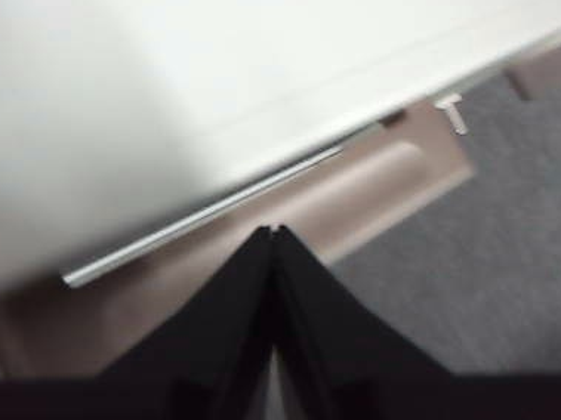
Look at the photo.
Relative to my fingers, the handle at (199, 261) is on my left.
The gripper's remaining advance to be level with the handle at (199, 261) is 2.6 cm.
